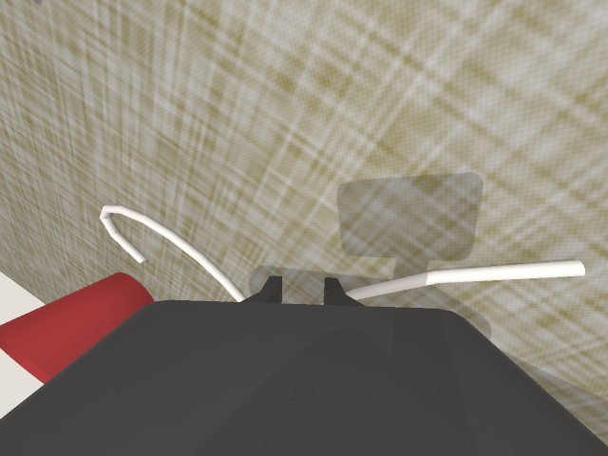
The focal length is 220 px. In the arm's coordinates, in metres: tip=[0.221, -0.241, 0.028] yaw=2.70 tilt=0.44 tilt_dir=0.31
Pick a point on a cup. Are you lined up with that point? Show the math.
Cup: at (71, 324)
Going straight down, the gripper lands at: (308, 278)
Error right in the image ≈ -0.183 m
Error up in the image ≈ -0.063 m
Image right, in the arm's axes = (cos(yaw), sin(yaw)) = (cos(2.70), sin(2.70)) = (-0.904, 0.427)
Image up, in the arm's axes = (-sin(yaw), cos(yaw)) = (-0.427, -0.904)
Move = error right × image right + error up × image up = -0.183 × (-0.904, 0.427) + (-0.063) × (-0.427, -0.904) = (0.192, -0.021) m
Goal = tip + move = (0.221, -0.241) + (0.192, -0.021) = (0.413, -0.262) m
Distance to move = √(0.192² + (-0.021)²) = 0.193 m
Lined up (within 0.02 m)? 0.193 ≥ 0.02, so no
